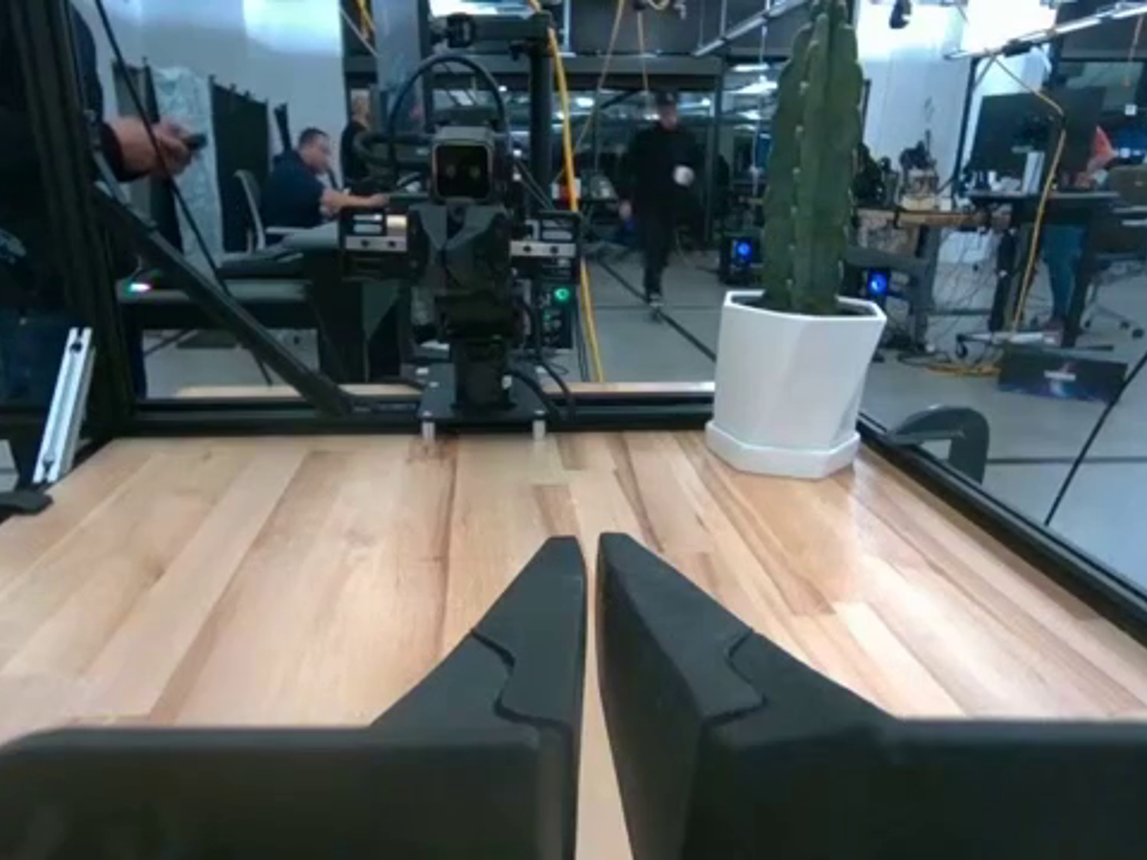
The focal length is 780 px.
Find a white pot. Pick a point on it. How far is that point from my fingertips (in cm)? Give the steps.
Where the fingertips would meet: at (592, 565), depth ≈ 10.9 cm
White pot: at (796, 357), depth ≈ 61.9 cm
Ahead = object depth - fingertip depth = 61.9 - 10.9 = 51.0 cm
Right of the fingertips ≈ 21.4 cm
Down from the fingertips ≈ -8.0 cm
Straight-line distance = sqrt(ahead^2 + right^2 + down^2) = sqrt(51.0^2 + 21.4^2 + (-8.0)^2) = 55.9 cm
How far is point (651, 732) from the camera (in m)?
0.077
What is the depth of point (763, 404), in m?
0.646
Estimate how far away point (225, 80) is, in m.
5.791
